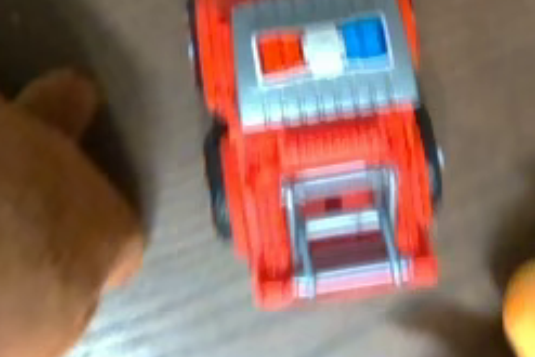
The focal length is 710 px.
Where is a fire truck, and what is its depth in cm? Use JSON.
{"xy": [317, 111], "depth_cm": 15.3}
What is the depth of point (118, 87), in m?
0.221
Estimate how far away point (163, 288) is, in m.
0.225
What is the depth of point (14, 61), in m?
0.220
